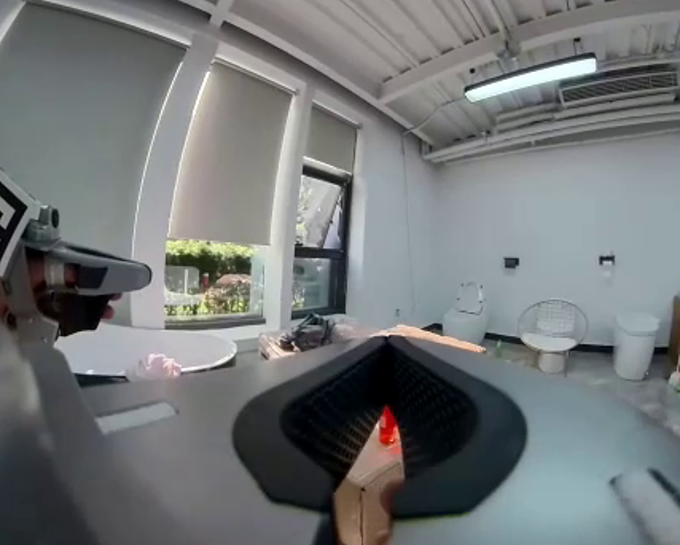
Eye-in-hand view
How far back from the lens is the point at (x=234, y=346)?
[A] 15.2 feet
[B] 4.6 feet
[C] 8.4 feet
B
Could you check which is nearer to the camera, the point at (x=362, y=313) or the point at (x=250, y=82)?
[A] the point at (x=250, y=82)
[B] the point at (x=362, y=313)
A
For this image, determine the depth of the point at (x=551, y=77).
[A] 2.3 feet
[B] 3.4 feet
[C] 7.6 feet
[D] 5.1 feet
B
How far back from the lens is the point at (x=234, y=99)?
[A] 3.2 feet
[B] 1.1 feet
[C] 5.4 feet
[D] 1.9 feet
C
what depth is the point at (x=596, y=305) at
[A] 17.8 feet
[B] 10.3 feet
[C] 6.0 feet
C
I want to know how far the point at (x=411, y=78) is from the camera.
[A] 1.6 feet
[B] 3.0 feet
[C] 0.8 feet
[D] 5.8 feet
D
